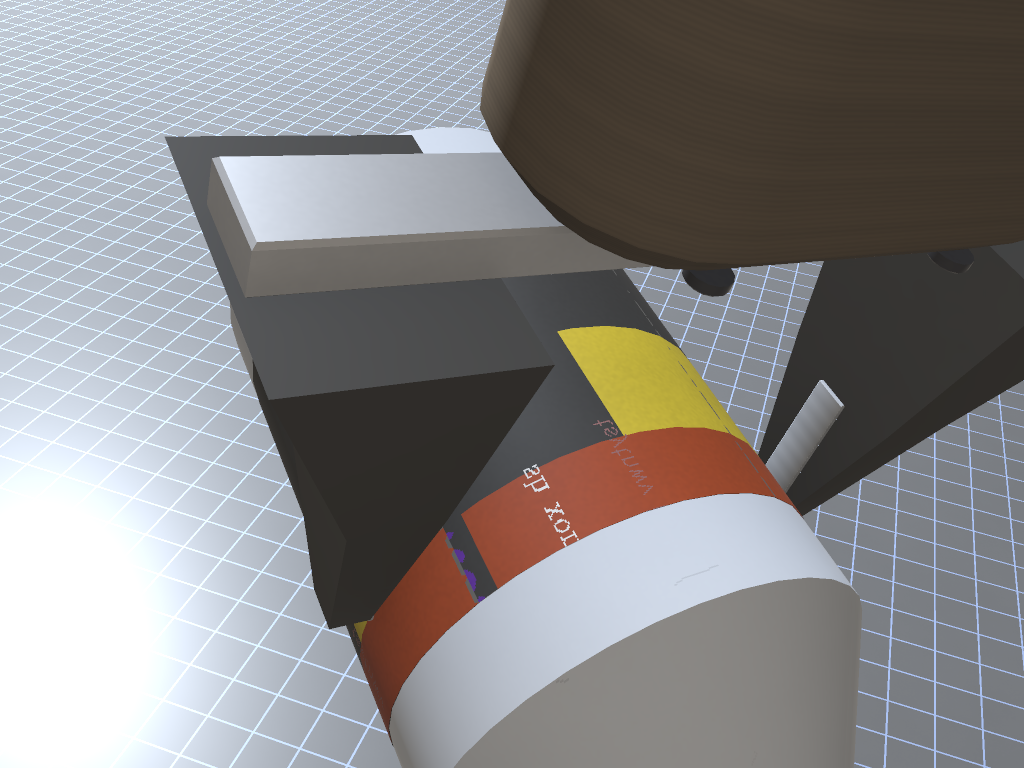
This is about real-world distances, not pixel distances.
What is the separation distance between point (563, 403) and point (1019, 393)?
667mm

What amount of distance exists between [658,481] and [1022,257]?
0.175 ft

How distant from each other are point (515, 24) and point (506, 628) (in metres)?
0.070

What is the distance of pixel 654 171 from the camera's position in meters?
0.093

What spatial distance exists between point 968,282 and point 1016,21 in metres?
0.056

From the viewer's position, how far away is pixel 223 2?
49.65 inches

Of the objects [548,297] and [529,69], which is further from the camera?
[548,297]

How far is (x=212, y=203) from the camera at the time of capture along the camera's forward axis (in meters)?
0.100

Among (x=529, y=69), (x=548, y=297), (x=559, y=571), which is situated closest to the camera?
(x=529, y=69)

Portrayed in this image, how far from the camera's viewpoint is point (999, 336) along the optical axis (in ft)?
0.457

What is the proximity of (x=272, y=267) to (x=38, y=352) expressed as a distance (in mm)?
612

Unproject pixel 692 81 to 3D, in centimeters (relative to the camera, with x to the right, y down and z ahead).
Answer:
(1.4, -2.4, 8.7)

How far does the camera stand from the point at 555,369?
152 millimetres

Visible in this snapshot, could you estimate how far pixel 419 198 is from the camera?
102 mm

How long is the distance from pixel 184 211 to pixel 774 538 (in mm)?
745

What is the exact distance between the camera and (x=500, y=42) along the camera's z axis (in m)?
0.102

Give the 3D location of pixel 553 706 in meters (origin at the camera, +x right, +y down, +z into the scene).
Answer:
(0.005, 0.037, 0.128)

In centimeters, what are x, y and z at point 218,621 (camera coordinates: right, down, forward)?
(-13.0, 10.5, 49.2)

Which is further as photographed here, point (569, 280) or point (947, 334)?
point (569, 280)

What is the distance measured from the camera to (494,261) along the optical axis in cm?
10.4

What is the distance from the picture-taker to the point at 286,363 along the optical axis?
90 millimetres

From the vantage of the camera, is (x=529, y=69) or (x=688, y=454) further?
(x=688, y=454)

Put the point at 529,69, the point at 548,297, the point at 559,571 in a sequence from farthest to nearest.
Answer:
the point at 548,297 > the point at 559,571 > the point at 529,69
